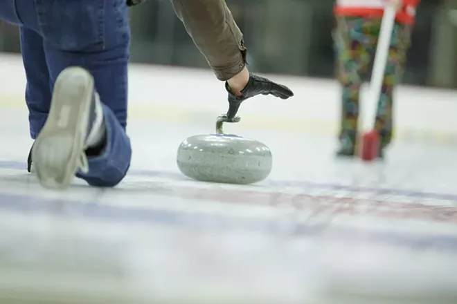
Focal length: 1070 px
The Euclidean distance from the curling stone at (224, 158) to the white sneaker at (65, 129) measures 0.91 metres.
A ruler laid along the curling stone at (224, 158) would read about 0.29 metres.
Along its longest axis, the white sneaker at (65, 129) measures 0.27 metres.
